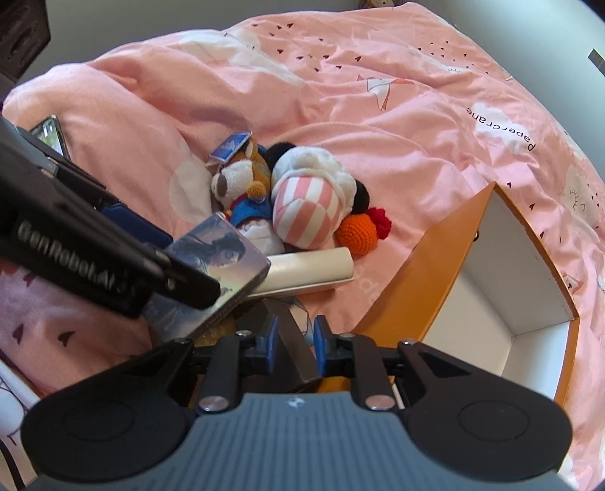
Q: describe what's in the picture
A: A gripper is over a bed with a pink patterned cover, where plush toys, a few boxy items, a pale cylindrical object and an open orange-edged box with a white interior are lying.
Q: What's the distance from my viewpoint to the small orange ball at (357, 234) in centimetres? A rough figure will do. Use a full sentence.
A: The small orange ball at (357, 234) appears at a camera distance of 27 cm.
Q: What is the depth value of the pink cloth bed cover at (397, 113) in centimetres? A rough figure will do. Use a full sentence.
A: The z-distance from the camera to the pink cloth bed cover at (397, 113) is 37 cm.
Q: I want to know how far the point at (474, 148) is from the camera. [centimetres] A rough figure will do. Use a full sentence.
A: From the lens, the point at (474, 148) is about 41 cm away.
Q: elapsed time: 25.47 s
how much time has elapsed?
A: The elapsed time is 25.47 s.
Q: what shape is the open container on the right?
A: It's a rectangular box with an open side.
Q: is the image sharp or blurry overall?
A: mostly sharp, evenly lit
